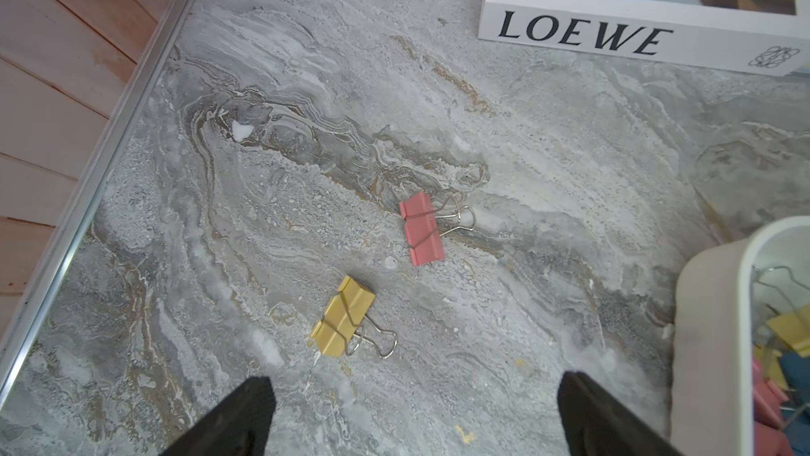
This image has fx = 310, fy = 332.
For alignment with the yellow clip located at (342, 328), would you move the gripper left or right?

left

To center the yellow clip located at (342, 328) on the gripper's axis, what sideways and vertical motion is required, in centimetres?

5.2 centimetres left, 8.0 centimetres down

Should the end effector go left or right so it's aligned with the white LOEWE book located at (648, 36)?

right

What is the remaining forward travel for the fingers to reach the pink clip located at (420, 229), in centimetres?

roughly 14.3 centimetres

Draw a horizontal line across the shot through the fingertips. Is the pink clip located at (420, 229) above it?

yes

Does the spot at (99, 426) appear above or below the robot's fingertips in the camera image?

below

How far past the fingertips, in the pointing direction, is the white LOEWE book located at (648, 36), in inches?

roughly 8.8 inches

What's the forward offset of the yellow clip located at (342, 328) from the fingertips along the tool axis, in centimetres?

roughly 9.8 centimetres

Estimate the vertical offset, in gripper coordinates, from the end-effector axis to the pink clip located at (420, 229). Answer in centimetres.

3.1 centimetres down

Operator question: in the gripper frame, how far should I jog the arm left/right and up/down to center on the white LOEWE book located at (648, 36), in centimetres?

19.3 centimetres right, 9.5 centimetres up

